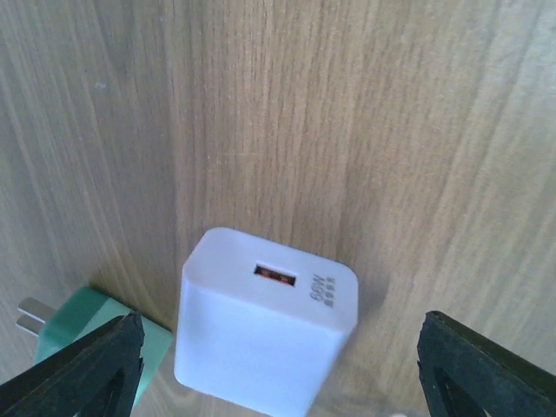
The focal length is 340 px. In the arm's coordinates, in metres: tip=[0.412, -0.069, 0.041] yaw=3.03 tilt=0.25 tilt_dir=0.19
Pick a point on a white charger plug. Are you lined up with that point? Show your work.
White charger plug: at (267, 319)
Going straight down, the gripper lands at: (279, 334)
Error right in the image ~ -0.003 m
Error up in the image ~ 0.007 m
Image right, in the arm's axes = (cos(yaw), sin(yaw)) = (cos(3.03), sin(3.03)) = (-0.994, 0.111)
Image up, in the arm's axes = (-sin(yaw), cos(yaw)) = (-0.111, -0.994)
Move = error right * image right + error up * image up = -0.003 * (-0.994, 0.111) + 0.007 * (-0.111, -0.994) = (0.002, -0.007) m
New position = tip + move = (0.412, -0.069) + (0.002, -0.007) = (0.414, -0.076) m
Distance to move = sqrt(0.002**2 + (-0.007)**2) = 0.007 m
Lined up (within 0.02 m)? 0.007 < 0.02, so yes
